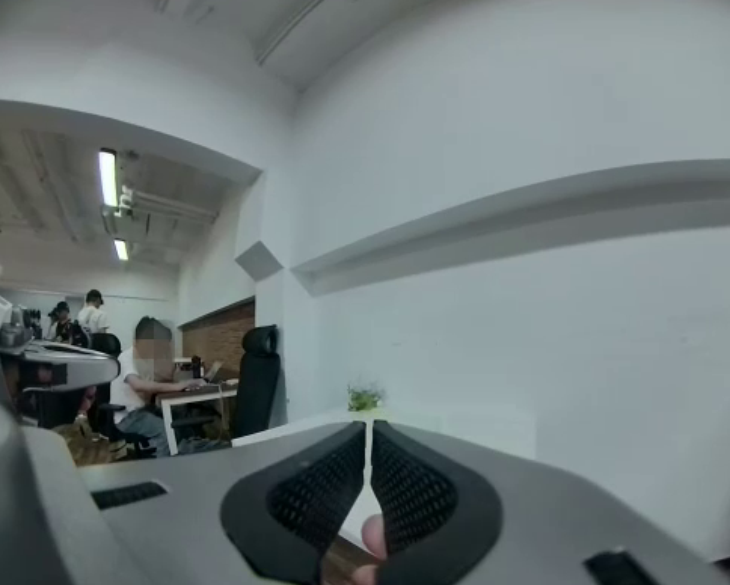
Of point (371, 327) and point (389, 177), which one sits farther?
point (371, 327)

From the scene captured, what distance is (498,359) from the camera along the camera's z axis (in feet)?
2.194

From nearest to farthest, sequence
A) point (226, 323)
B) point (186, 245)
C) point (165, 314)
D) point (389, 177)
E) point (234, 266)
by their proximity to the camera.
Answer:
1. point (389, 177)
2. point (234, 266)
3. point (226, 323)
4. point (186, 245)
5. point (165, 314)

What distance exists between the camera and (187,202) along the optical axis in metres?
2.974

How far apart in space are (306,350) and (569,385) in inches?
47.40

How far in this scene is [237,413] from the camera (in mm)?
1116

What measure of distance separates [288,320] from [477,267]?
3.159 ft

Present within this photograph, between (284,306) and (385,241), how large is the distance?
2.130 feet

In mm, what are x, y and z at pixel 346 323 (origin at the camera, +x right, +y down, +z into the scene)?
(-96, 156, 1142)

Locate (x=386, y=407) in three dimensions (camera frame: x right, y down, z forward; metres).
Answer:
(0.093, 0.503, 0.914)

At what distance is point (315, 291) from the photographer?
1.339 metres

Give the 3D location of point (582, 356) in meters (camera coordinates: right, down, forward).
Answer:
(0.651, 0.181, 0.499)

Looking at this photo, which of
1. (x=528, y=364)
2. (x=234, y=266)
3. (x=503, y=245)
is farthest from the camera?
(x=234, y=266)

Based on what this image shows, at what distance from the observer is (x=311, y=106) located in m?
1.444

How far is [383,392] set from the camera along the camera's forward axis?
3.080ft

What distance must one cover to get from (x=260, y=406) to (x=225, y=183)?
3.249m

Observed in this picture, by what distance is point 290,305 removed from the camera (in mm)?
1235

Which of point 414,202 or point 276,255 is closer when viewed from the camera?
point 414,202

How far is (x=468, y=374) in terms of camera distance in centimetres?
72.6

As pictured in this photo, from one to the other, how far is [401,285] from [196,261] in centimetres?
406.4

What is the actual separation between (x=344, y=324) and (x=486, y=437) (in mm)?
805

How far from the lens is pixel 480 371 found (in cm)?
70.1

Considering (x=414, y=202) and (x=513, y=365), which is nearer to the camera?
(x=513, y=365)
